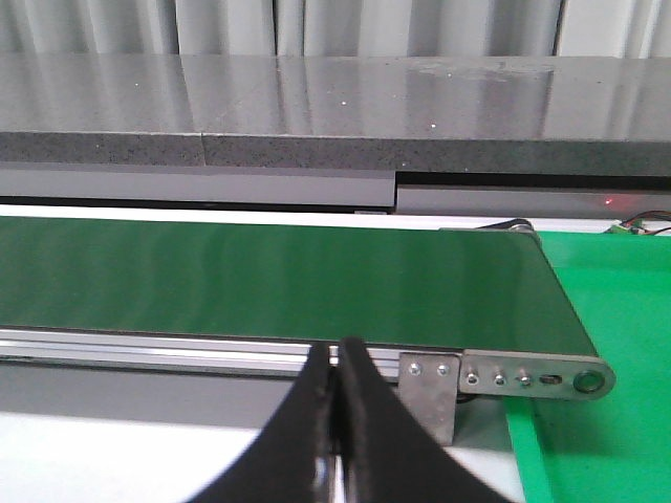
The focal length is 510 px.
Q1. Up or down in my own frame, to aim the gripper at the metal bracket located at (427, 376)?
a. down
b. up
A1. a

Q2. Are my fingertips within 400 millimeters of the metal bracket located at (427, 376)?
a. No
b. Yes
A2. b

